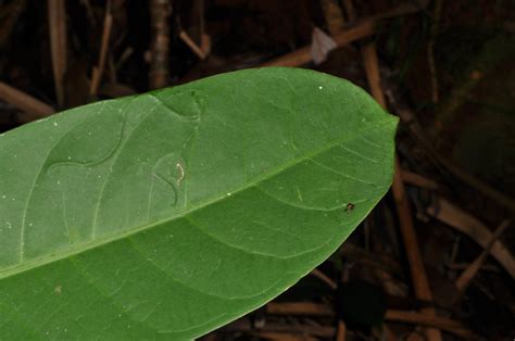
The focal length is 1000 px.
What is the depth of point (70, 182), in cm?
26.1
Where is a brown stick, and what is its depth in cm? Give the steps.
Pixel: (306, 50)
Edges: (261, 65), (373, 26)
Apparent size = √((373 - 261)² + (65 - 26)²) = 119 px
Actual size ≈ 5.5 cm
Depth = focal length × actual size / apparent size = 1000 × 5.5 / 119 = 46.2 cm
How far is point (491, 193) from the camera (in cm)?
46.9
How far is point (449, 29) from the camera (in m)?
0.482
